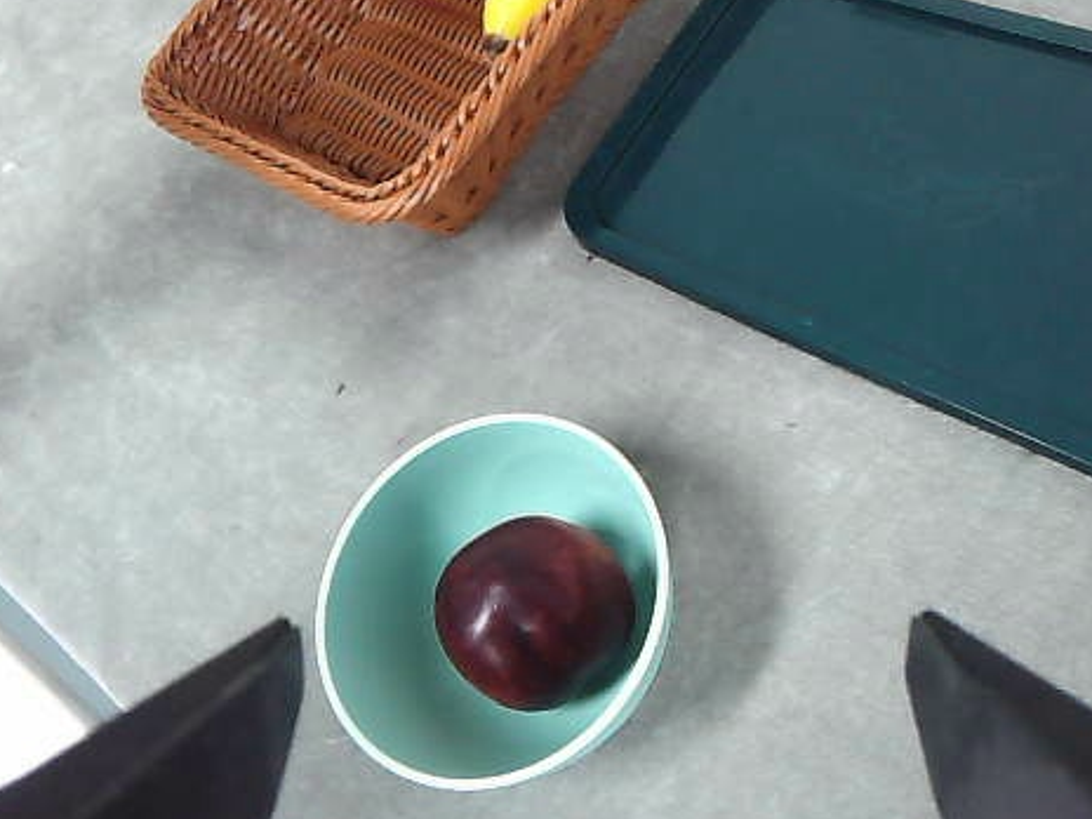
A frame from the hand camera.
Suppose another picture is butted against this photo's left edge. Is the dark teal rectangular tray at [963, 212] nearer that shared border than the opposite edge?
No.
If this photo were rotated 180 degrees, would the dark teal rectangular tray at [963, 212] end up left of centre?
Yes.
